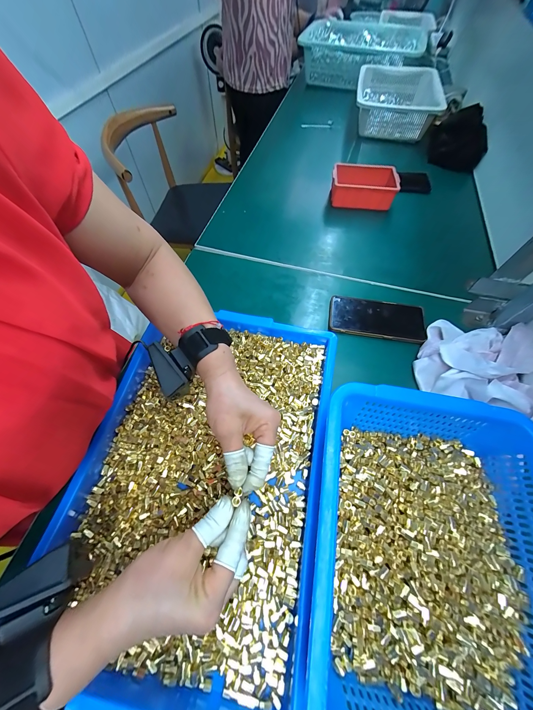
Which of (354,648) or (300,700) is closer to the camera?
(300,700)

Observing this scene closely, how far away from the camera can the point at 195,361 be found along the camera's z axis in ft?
0.935

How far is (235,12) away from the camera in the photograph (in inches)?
35.95

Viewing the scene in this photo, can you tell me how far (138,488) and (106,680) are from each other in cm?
15.5

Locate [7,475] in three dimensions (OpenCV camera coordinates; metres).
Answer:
(-0.154, 0.072, 0.150)

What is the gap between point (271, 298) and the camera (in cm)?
48.0

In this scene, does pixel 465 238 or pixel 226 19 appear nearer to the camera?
pixel 465 238

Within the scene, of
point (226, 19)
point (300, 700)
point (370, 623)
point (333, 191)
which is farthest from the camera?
point (226, 19)

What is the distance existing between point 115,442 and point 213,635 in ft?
0.769

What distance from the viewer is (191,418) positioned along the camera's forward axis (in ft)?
1.147

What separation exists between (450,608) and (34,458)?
1.221 feet

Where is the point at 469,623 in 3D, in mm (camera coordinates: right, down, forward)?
(188, 250, 234)

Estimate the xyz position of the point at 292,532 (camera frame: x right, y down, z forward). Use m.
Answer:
(0.030, 0.205, 0.290)

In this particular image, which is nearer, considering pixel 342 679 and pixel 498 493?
pixel 342 679

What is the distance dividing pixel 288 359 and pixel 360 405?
0.129 meters

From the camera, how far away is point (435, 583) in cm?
24.5

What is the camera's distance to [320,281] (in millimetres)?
495

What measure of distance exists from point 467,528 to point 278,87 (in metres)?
1.549

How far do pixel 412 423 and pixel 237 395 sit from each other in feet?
0.745

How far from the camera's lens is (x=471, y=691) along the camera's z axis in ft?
0.760

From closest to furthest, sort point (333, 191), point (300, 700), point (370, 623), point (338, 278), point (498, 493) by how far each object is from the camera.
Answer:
point (300, 700)
point (370, 623)
point (498, 493)
point (338, 278)
point (333, 191)

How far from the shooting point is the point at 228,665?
0.246m

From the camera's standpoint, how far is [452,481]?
0.300 metres
